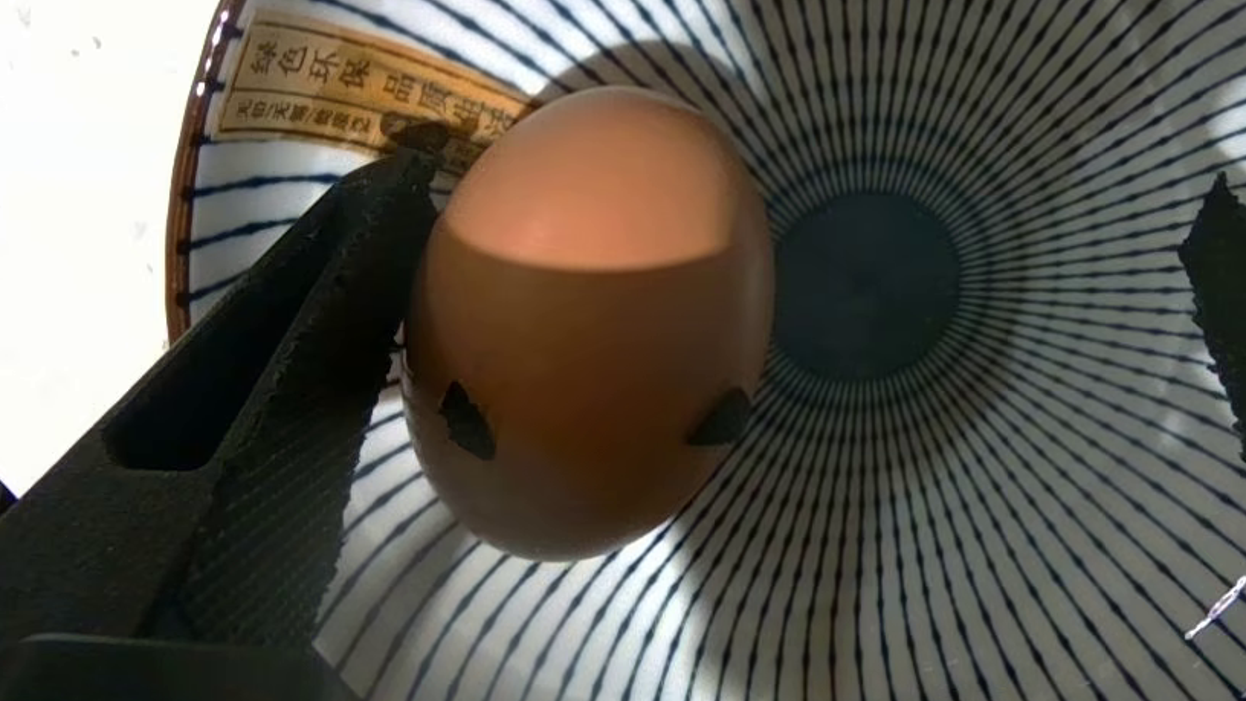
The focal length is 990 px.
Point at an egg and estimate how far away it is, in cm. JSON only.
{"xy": [596, 274], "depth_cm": 9.8}
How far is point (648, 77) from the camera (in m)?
0.138
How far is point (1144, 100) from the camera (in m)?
0.148
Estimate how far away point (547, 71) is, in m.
0.134
